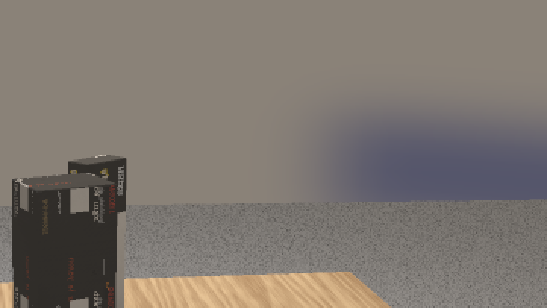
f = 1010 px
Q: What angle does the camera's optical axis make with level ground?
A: 10 degrees
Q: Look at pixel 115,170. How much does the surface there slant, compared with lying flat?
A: 90 degrees
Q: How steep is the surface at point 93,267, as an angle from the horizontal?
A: 90 degrees
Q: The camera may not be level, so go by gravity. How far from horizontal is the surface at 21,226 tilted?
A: 90 degrees
